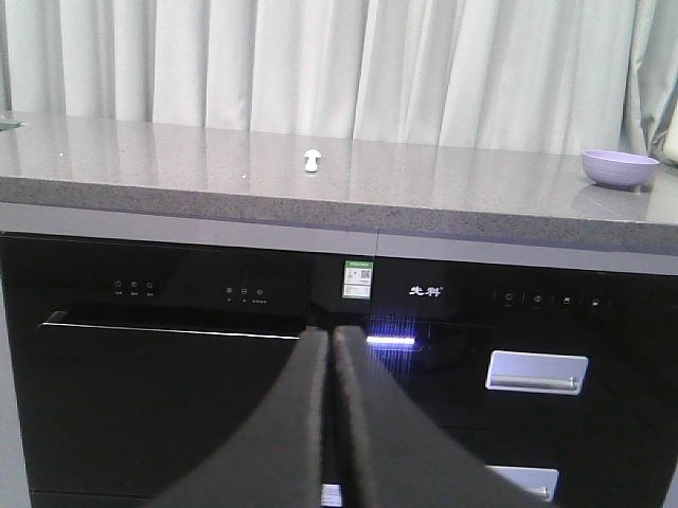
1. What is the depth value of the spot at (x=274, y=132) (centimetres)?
about 139.1 cm
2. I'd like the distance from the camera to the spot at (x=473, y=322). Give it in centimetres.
about 86.9 cm
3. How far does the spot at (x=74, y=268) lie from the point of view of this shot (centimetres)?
about 83.0 cm
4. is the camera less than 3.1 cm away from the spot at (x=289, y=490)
no
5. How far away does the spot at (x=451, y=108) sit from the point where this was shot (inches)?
about 53.5 in
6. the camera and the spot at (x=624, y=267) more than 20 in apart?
yes
